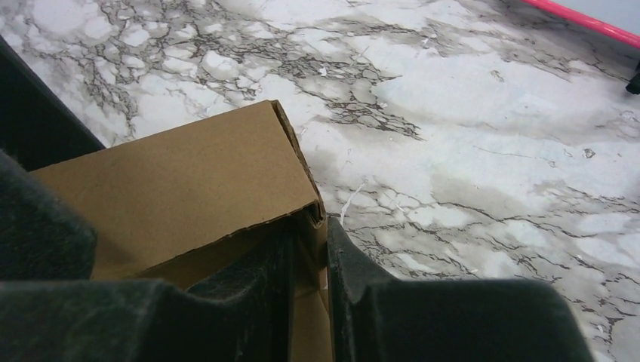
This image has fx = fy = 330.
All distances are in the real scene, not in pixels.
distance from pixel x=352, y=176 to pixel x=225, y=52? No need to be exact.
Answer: around 6 inches
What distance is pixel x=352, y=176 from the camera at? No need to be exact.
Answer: around 8 inches
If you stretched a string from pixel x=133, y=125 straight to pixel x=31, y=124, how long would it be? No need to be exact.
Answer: around 5 inches
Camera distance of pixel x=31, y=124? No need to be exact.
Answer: around 4 inches
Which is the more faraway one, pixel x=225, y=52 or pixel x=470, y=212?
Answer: pixel x=225, y=52
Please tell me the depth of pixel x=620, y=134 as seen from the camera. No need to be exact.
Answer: around 8 inches
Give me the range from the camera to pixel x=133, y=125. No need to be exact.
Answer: around 9 inches
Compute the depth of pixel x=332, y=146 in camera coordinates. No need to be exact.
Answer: around 9 inches
